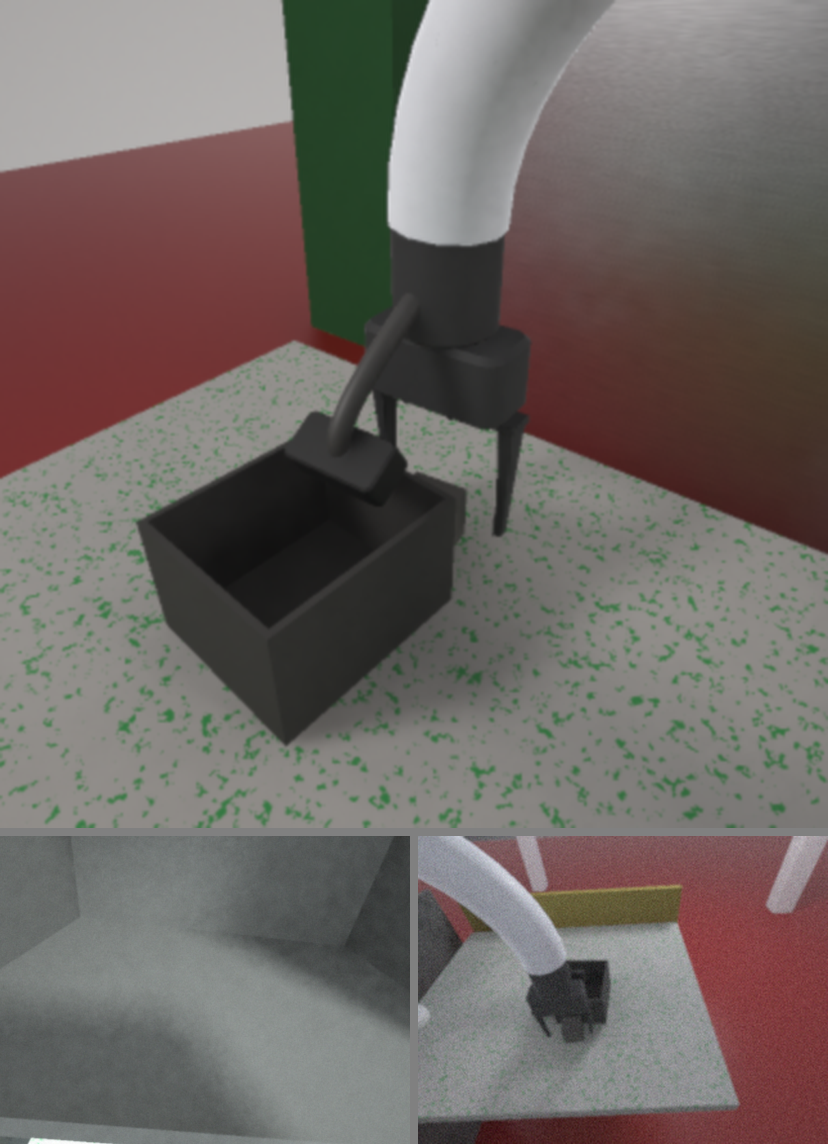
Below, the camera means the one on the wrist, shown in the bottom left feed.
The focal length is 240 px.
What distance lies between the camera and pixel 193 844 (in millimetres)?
87

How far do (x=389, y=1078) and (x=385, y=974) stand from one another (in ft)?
0.18

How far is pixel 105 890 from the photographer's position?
94mm

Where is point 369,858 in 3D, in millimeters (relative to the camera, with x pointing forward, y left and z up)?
(93, -60, 48)

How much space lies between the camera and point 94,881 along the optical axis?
0.300 ft

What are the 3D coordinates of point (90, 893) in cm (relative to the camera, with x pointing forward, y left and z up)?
(9.4, 4.6, 3.9)

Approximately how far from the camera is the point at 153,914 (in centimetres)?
9.9

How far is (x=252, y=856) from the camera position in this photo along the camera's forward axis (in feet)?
0.30

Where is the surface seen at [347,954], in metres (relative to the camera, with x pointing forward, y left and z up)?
(0.101, -0.056, 0.014)

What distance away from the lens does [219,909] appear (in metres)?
0.10

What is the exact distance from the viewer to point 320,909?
0.333ft

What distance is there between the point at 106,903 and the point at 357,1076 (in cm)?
9.8

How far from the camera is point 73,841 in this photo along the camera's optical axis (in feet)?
0.28

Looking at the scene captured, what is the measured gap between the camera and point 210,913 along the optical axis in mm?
100
